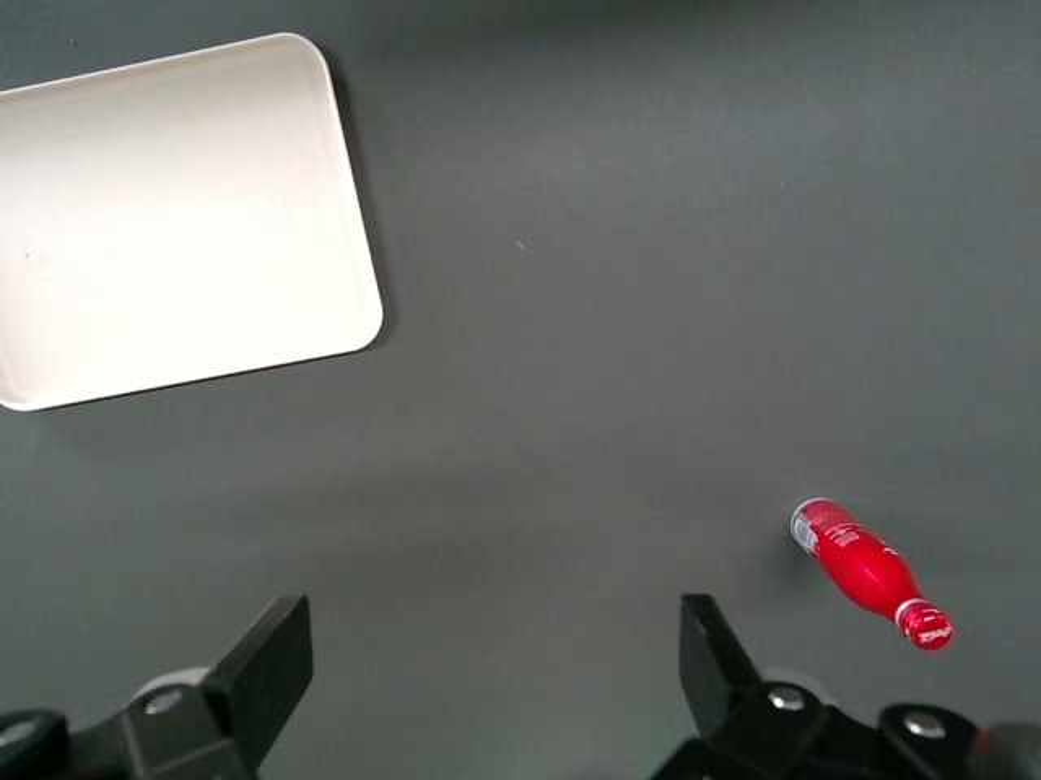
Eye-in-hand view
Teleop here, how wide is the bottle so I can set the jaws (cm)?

5.1 centimetres.

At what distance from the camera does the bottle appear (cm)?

47.0 centimetres.

